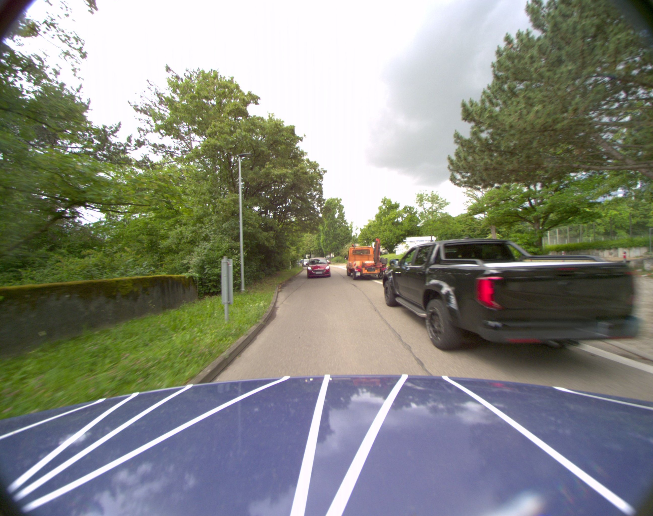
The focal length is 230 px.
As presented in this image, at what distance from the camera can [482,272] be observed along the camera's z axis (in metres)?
2.82

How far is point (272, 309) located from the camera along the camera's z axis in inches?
293

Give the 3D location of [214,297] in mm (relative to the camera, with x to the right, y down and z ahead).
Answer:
(-4715, 1556, 9560)

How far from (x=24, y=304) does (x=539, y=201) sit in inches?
1465

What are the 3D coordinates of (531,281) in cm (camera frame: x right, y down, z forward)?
(188, 19, 211)

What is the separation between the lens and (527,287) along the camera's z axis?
83.5 inches

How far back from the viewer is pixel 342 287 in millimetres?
11708

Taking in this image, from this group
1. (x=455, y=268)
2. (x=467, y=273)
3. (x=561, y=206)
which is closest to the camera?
(x=467, y=273)

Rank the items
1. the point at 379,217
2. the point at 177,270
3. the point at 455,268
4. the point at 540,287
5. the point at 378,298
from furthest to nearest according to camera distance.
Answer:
the point at 379,217 > the point at 177,270 > the point at 378,298 > the point at 455,268 > the point at 540,287

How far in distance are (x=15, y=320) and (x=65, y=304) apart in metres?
0.65

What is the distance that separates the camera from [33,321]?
355 centimetres

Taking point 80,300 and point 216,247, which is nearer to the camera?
point 80,300

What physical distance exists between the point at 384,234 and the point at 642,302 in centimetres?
3733

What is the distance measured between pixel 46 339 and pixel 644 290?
7.52 metres

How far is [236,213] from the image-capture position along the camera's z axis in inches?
418

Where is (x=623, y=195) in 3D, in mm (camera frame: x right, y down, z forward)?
(24227, -5278, 18765)

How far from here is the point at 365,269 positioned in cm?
1393

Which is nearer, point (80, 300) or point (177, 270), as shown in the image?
point (80, 300)

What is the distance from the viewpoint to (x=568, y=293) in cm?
195

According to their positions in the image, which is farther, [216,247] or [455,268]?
[216,247]

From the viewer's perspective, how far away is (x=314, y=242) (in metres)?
69.8

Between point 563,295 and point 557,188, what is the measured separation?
35173mm

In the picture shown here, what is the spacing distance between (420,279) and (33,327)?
6.39 m
